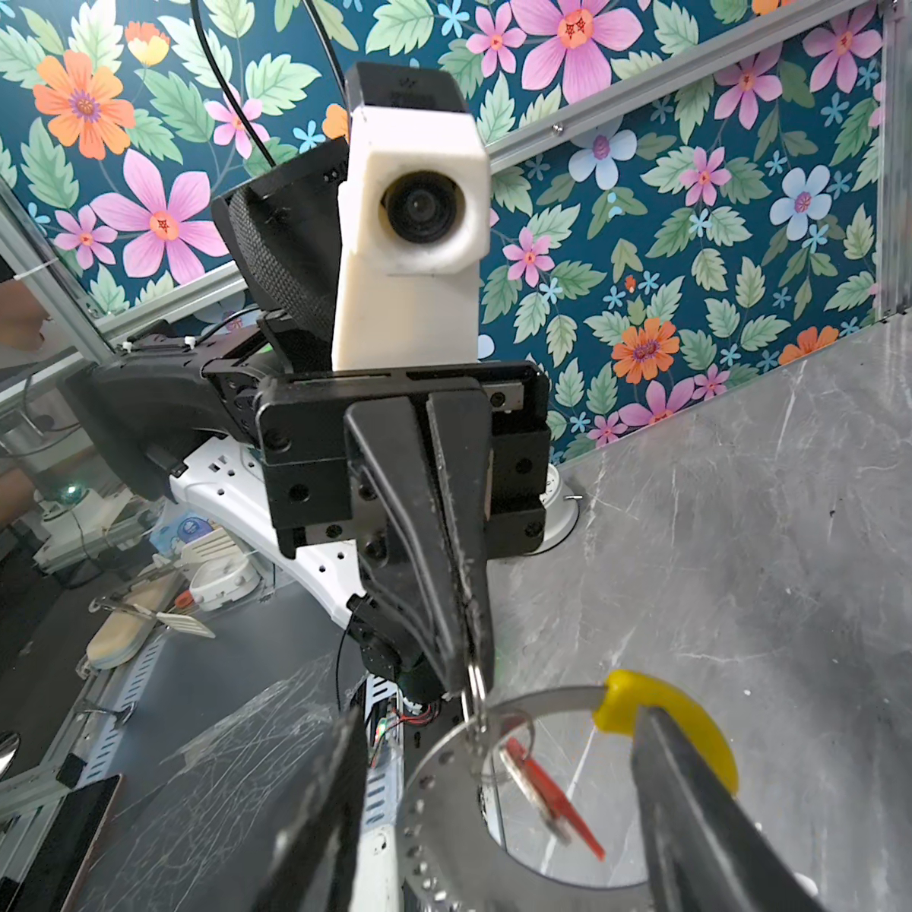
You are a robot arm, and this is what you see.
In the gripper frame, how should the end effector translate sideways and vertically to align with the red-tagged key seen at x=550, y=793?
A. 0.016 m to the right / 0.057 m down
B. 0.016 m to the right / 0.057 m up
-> A.
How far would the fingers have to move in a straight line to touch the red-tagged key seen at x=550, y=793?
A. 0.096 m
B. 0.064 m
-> B.
